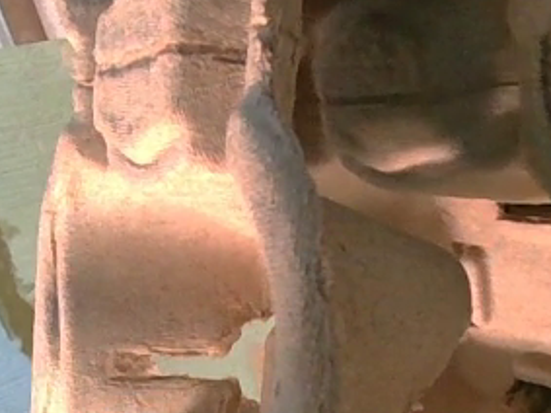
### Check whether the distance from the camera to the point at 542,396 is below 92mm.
No.

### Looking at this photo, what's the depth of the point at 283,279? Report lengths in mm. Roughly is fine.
I'd say 72mm.

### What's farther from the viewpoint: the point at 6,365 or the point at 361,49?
I'd go with the point at 6,365.

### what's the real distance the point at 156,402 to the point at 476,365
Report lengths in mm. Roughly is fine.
It's about 83mm.

